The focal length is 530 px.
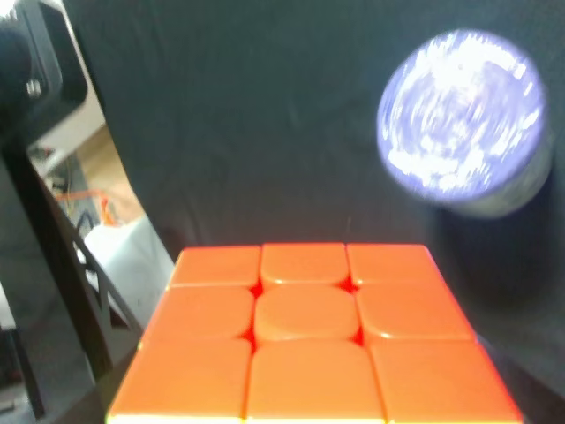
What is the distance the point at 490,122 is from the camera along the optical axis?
0.20m

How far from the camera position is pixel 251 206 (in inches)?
15.01

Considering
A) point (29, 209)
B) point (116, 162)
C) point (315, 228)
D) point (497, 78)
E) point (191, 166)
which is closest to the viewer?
point (497, 78)

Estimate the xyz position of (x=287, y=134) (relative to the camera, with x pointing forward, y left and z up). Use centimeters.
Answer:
(36.8, -0.5, 5.6)

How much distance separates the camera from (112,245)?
0.70 m

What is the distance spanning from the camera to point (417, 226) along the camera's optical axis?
327mm

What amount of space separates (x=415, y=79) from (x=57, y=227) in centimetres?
36.8

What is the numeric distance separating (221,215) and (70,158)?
1273 mm

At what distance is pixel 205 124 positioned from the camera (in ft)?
1.31

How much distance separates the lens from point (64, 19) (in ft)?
1.45

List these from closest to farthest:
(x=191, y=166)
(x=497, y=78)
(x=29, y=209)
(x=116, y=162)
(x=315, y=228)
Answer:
1. (x=497, y=78)
2. (x=315, y=228)
3. (x=191, y=166)
4. (x=29, y=209)
5. (x=116, y=162)

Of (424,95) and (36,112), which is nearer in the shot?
(424,95)

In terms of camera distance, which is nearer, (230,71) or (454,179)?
(454,179)

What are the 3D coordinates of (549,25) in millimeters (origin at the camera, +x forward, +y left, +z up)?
(297, -149, 105)

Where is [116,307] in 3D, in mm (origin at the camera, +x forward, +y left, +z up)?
(586, 179, -102)

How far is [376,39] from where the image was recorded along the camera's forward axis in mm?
341

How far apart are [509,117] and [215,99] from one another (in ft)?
0.80

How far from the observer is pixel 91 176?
1.49m

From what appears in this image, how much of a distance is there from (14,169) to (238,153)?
0.670 feet

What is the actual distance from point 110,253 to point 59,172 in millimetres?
963

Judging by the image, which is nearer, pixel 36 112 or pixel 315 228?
pixel 315 228

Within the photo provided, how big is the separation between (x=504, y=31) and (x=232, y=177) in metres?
0.20

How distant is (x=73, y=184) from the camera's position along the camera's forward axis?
1.52 metres
